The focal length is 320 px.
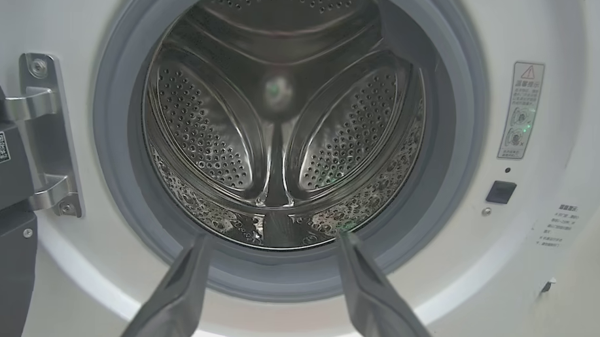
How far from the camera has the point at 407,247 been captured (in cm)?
31.1

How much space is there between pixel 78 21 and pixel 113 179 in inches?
4.60

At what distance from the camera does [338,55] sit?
0.518 meters

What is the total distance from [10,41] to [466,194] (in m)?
0.365

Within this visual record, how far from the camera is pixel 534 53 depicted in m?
0.249

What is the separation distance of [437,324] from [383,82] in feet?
1.196

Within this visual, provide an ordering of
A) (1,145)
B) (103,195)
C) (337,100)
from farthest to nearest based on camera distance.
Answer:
(337,100) > (103,195) > (1,145)

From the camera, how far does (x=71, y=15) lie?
203mm

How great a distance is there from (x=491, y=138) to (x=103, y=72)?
0.987 ft

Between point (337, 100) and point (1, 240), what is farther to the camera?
point (337, 100)

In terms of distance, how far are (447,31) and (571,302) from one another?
42.39 inches

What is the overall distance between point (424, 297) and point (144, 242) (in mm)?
282

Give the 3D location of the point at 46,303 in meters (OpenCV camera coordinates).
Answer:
(-0.256, 0.135, 0.282)

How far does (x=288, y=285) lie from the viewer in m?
0.324

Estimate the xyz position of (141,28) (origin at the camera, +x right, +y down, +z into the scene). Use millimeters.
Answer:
(-107, -95, 217)

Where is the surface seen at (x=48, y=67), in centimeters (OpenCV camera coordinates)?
(-17.3, -7.1, 21.1)

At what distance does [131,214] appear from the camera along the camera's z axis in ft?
0.878

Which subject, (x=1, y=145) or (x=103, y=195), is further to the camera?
(x=103, y=195)

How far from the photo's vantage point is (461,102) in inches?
10.17

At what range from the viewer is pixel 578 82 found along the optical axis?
0.832ft

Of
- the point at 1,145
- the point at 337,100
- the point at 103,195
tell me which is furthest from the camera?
the point at 337,100

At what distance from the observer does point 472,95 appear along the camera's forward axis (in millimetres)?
257

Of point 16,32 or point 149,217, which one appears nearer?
point 16,32
